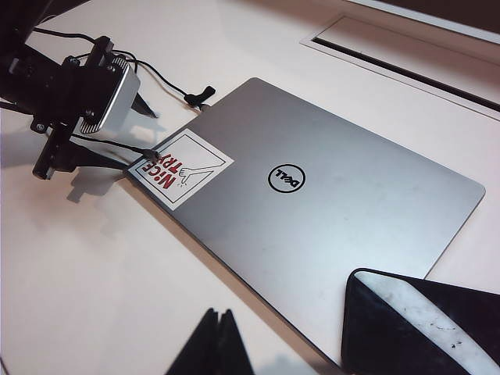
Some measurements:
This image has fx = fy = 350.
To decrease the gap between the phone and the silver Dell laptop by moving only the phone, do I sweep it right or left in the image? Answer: Left.
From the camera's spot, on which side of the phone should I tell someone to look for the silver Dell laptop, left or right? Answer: Left.
